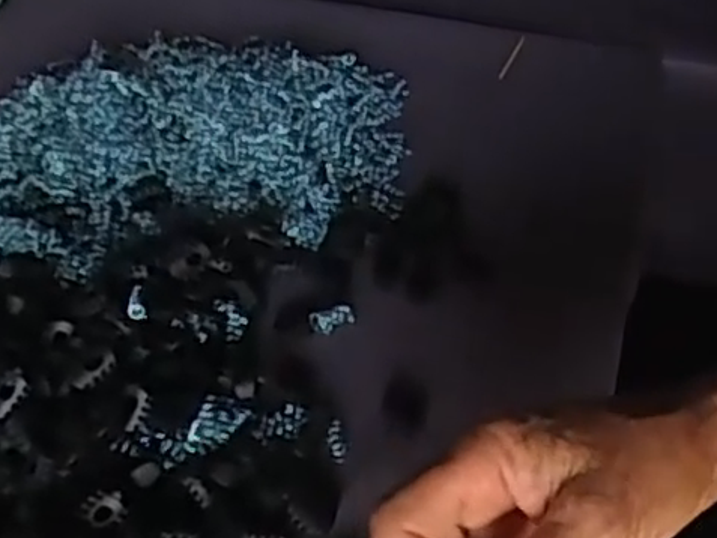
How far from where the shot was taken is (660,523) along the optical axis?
11.39 inches

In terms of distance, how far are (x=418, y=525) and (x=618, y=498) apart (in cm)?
6.1

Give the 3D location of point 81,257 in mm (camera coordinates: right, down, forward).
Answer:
(-144, -8, 532)

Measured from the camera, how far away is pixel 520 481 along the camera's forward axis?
297 mm

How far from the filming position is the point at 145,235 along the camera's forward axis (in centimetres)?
53.1

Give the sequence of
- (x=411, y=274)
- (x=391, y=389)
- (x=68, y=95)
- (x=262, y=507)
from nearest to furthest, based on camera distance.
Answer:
(x=262, y=507) → (x=391, y=389) → (x=411, y=274) → (x=68, y=95)

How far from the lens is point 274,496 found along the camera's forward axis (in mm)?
432

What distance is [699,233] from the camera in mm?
733

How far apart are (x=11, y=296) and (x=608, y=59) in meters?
0.403

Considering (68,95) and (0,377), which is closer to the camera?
(0,377)

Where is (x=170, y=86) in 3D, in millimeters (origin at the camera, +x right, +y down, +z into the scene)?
(-115, -116, 612)

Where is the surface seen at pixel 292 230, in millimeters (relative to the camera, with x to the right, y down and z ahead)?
(-34, -22, 532)

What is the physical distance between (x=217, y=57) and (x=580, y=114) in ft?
0.818

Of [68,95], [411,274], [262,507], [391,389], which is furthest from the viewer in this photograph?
[68,95]

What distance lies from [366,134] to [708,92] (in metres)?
0.252

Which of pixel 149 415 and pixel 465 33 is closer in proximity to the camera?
pixel 149 415

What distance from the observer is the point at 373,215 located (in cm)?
53.9

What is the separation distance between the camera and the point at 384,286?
51.5 centimetres

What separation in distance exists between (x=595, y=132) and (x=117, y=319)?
0.355 metres

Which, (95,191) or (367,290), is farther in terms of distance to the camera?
(95,191)

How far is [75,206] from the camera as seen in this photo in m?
0.560

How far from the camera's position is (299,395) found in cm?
47.5

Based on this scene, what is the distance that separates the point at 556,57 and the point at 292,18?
7.39 inches
